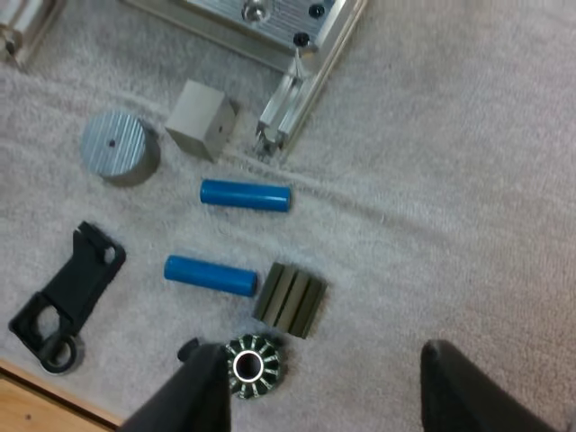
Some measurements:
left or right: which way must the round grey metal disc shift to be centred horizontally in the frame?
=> right
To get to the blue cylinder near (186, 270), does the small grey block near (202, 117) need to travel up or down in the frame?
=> down
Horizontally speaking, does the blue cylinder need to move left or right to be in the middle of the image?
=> right
